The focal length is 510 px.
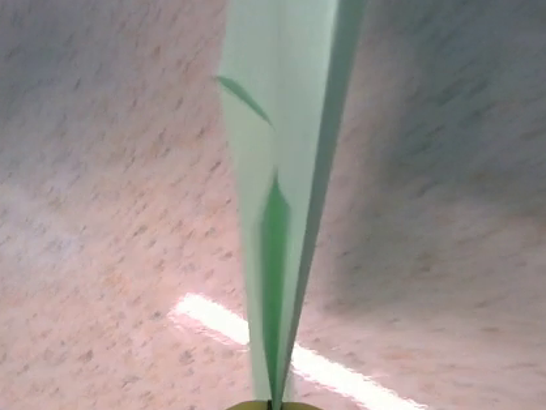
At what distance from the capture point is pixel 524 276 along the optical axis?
0.168 meters

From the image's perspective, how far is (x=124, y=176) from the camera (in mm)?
235

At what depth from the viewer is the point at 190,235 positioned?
0.222 metres

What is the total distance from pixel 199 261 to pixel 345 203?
0.229 ft

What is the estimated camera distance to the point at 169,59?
223 millimetres

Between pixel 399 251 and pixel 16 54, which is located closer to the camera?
pixel 399 251

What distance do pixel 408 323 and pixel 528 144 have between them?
0.073m

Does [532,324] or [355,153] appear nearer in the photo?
[532,324]

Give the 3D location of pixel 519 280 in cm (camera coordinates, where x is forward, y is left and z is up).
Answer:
(16.9, -8.2, -2.5)

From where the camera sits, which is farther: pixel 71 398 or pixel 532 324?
pixel 71 398

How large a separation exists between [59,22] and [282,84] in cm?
12.0

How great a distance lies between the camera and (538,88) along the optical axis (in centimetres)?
16.6

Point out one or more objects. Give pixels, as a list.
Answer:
- folded paper (288,118)

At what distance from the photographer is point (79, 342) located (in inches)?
9.88

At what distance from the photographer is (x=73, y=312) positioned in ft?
0.825

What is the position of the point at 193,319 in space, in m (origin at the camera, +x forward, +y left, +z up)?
(0.222, 0.035, -0.050)

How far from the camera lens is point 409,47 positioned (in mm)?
182

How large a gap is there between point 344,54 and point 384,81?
0.81 inches
